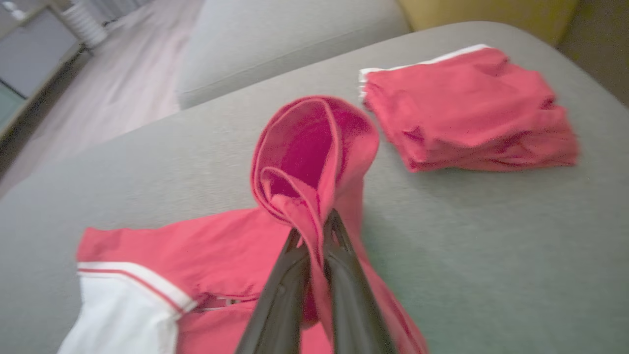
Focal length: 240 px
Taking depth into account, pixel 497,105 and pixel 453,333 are 17.9cm apart.
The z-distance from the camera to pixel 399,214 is 20.8cm.
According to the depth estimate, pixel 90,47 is 239.9cm from the camera.
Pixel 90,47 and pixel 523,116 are 367.3cm apart.
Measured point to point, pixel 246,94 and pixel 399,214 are 30.7cm apart.
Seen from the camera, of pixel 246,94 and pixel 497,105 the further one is pixel 246,94.
